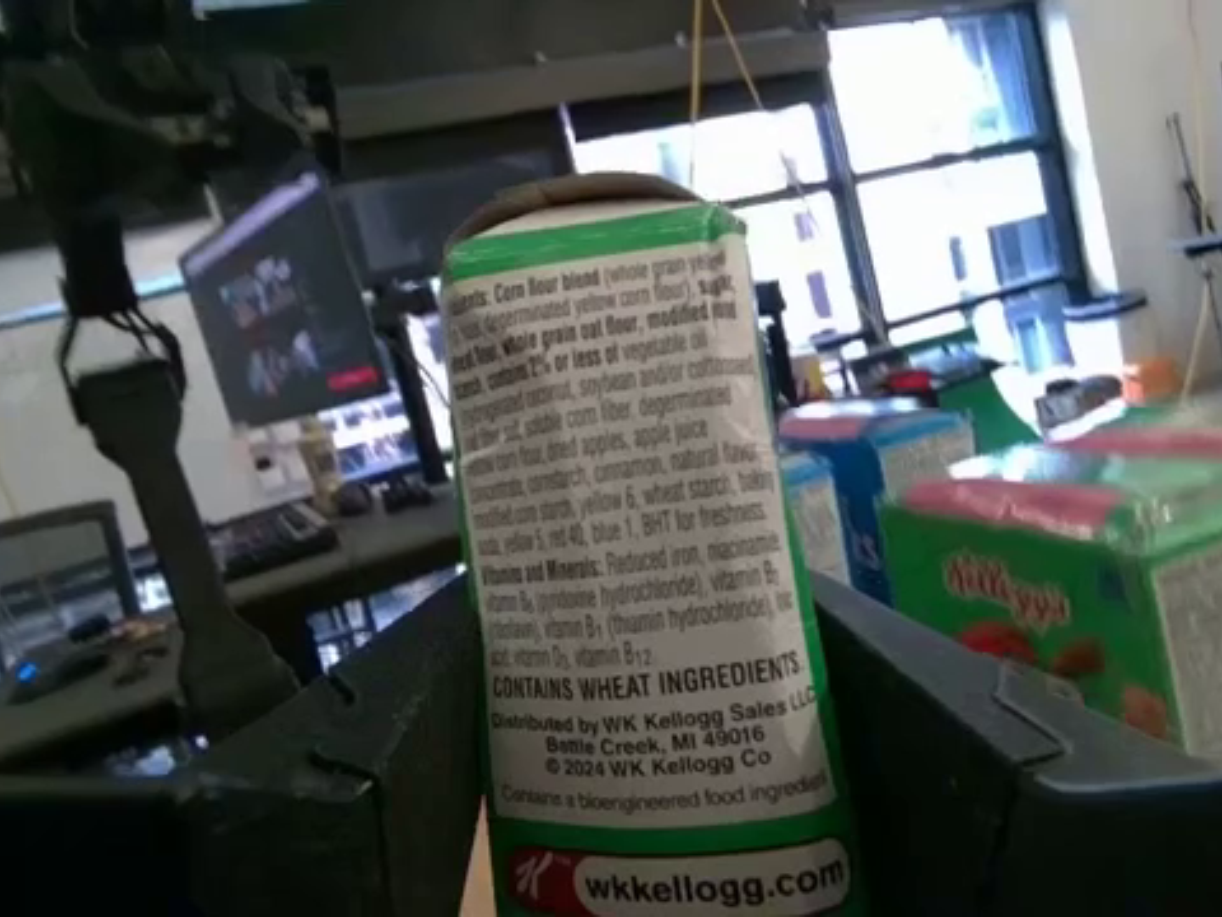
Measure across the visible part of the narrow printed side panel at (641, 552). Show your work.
Real span ~ 3.3 cm
Edge pixels: (473, 568), (790, 538)
Span in the image = sqrt((790 - 473)**2 + (568 - 538)**2) = 318 px
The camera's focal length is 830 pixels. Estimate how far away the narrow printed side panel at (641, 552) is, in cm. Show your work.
Depth = focal length * real span / span in the image = 830 * 3.3 / 318 = 8.6 cm
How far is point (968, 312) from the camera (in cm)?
469.9
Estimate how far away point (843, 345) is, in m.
4.450
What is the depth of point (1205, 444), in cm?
16.5
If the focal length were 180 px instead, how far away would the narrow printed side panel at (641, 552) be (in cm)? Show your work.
Depth = focal length * real span / span in the image = 180 * 3.3 / 318 = 1.9 cm
